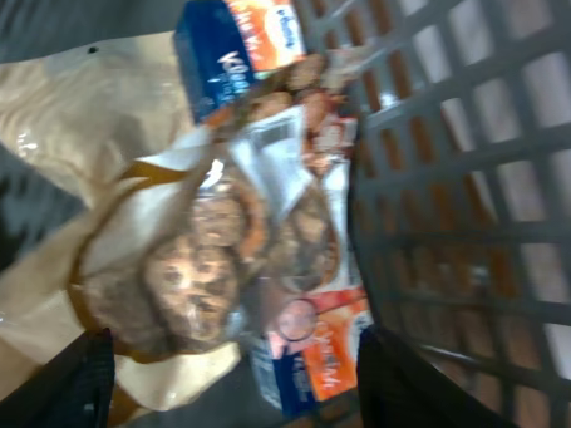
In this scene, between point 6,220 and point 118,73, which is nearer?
point 6,220

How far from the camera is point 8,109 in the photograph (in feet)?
0.810

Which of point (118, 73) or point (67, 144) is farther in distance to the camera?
point (118, 73)

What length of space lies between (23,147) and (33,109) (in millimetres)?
26

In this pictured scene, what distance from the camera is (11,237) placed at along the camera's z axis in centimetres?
24.8

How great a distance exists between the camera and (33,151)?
0.248 m

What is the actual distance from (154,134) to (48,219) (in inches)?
3.63

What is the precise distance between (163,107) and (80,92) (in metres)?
0.057

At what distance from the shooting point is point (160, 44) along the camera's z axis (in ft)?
0.929

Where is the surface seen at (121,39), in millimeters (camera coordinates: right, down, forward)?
(-117, -125, 277)

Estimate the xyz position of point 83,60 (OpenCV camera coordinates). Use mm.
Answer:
(-140, -107, 267)

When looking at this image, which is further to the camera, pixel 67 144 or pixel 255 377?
pixel 255 377

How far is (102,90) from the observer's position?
0.877 feet

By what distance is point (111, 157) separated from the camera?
25.9cm

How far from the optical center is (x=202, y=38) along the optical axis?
0.249 meters

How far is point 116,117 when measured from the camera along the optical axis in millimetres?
267

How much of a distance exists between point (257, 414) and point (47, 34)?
1.048ft
